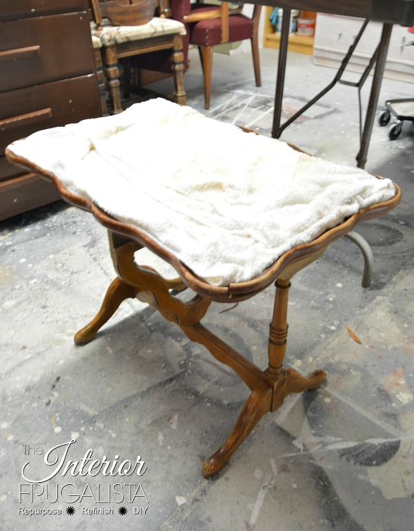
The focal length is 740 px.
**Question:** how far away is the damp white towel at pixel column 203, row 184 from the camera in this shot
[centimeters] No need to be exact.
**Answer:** 157 cm.

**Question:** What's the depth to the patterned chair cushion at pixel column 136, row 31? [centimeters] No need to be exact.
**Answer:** 299 cm.

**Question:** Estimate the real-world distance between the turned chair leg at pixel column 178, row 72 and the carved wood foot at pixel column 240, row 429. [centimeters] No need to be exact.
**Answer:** 202 cm.

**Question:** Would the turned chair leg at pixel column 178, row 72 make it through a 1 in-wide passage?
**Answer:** No.

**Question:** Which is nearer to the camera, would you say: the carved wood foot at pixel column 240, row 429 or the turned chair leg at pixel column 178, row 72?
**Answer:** The carved wood foot.

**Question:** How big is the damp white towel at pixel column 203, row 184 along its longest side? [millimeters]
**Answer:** 804 mm.

